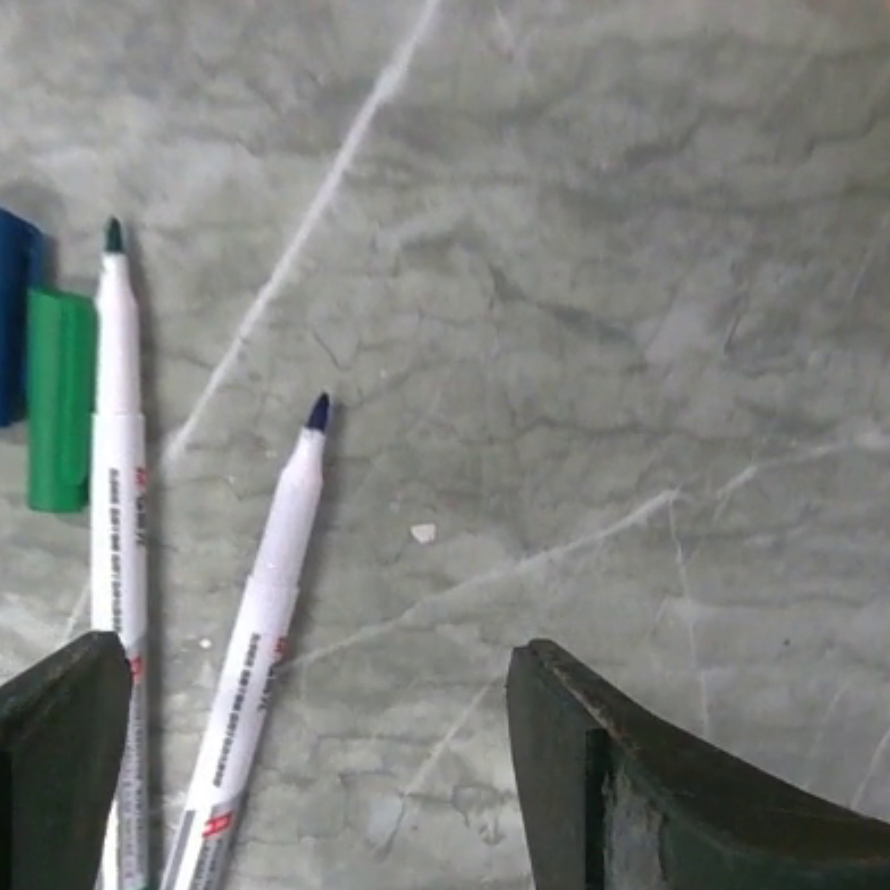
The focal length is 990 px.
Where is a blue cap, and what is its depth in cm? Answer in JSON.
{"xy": [5, 244], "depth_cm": 18.0}
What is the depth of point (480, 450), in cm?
18.4
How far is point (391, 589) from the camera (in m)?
0.189
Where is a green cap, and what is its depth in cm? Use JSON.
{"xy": [57, 312], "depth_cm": 17.9}
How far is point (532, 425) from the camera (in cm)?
18.3
